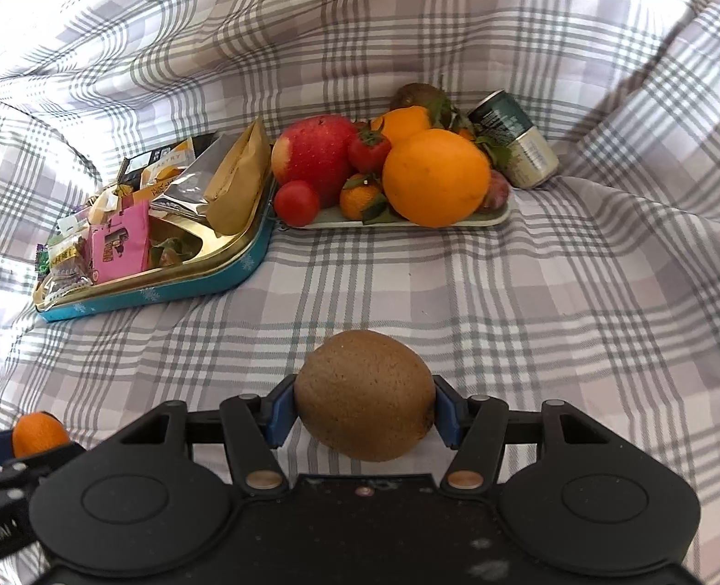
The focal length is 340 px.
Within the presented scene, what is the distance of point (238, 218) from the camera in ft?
0.797

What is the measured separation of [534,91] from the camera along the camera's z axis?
260mm

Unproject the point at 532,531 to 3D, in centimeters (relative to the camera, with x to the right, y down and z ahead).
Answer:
(2.7, 3.8, 3.9)

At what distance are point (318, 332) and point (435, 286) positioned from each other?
79 millimetres

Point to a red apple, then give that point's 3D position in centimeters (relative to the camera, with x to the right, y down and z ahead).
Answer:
(315, 150), at (-3.3, -10.4, 23.6)

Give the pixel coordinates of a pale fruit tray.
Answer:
(492, 217)

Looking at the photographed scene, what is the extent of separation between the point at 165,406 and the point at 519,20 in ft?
1.185

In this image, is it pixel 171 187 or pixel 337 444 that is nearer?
pixel 337 444

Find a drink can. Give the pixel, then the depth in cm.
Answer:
(519, 139), 27.0 cm

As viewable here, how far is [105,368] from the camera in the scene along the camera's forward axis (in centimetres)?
21.2

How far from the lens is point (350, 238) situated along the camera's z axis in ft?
0.848

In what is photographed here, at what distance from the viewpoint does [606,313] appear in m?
0.184

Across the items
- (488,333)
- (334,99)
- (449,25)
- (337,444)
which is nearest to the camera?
(337,444)

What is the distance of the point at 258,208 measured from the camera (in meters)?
0.255

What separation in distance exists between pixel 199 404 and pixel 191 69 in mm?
297

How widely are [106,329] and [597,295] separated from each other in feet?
1.270

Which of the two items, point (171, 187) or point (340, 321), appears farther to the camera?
point (171, 187)

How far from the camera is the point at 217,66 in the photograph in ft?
0.888

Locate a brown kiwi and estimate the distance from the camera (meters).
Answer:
(365, 394), 0.106 meters

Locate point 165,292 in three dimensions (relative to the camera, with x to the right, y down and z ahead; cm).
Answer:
(-14.7, -0.1, 23.1)

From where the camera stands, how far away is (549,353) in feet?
0.576

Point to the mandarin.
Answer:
[37, 433]
